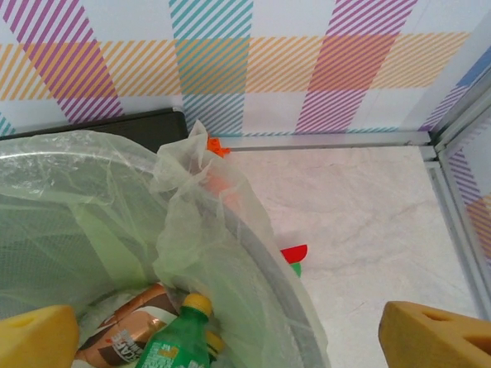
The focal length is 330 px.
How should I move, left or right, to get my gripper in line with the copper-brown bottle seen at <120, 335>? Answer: left
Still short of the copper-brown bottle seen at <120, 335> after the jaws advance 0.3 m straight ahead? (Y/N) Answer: N
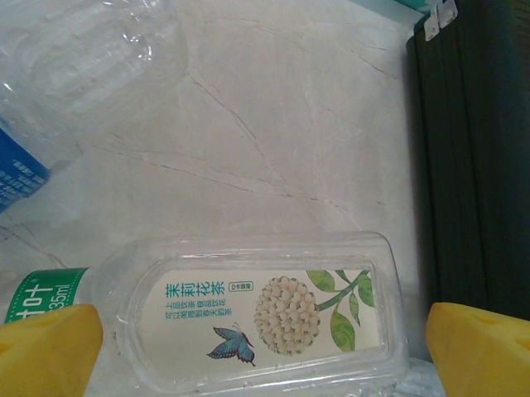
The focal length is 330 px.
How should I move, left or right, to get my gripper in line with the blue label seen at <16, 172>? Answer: left
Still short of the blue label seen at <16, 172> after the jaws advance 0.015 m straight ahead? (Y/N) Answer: Y
